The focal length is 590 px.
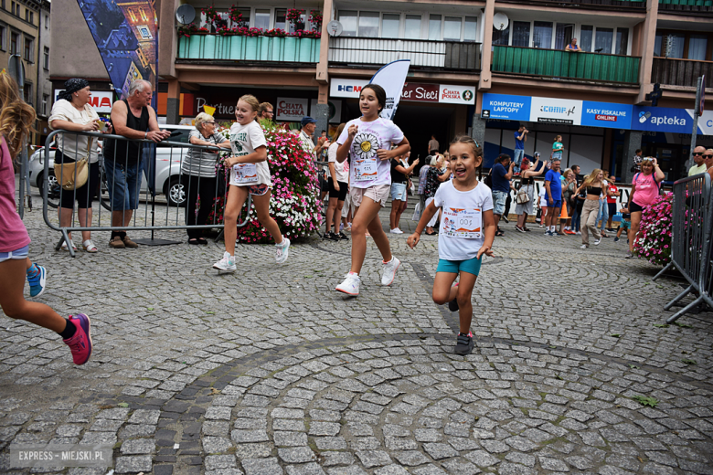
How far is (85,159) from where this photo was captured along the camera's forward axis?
707 centimetres

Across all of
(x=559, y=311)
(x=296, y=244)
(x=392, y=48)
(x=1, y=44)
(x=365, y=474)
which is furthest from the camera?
(x=1, y=44)

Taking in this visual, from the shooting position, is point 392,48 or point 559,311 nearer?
point 559,311

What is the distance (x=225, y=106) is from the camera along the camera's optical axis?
88.7 feet

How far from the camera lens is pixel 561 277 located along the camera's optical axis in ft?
26.2

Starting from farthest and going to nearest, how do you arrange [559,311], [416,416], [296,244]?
[296,244] → [559,311] → [416,416]

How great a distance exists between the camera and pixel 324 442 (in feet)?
8.79

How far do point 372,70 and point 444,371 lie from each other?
2175 centimetres

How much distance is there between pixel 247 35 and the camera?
24484mm

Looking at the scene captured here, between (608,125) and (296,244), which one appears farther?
(608,125)

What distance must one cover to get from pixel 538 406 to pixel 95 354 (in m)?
2.64

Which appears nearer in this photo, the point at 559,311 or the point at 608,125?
the point at 559,311

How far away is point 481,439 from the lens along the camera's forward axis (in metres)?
2.79

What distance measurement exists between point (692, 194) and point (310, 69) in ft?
64.6

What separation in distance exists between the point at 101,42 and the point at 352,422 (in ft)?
29.7

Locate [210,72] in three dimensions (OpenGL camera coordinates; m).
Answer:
(-6.16, 6.97, -25.11)

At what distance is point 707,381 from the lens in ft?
12.7

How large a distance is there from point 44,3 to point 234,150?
60.3 metres

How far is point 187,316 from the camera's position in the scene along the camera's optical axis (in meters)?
4.66

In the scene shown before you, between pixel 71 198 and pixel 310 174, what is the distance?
12.1 ft

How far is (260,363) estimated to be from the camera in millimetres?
3689

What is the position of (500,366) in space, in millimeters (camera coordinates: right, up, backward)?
(947, -851, -3912)

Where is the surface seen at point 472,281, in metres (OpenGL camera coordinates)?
(0.81, -0.31, -4.16)
